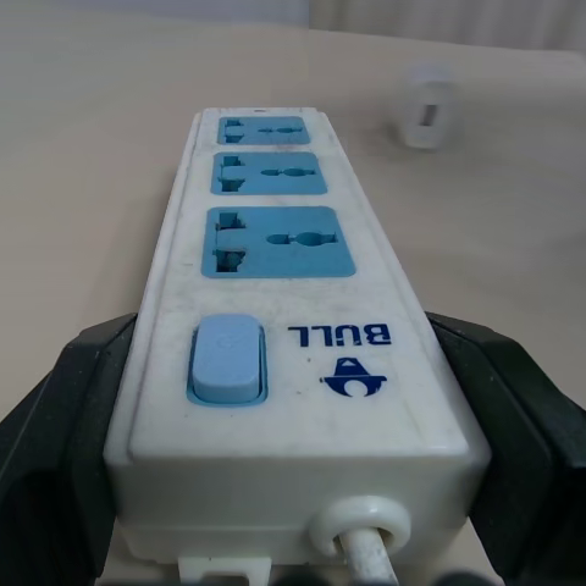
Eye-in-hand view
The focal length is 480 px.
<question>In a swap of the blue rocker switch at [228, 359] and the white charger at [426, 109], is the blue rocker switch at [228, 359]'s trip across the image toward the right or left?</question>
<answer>right</answer>
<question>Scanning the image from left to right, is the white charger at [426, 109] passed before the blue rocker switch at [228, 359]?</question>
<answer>no</answer>
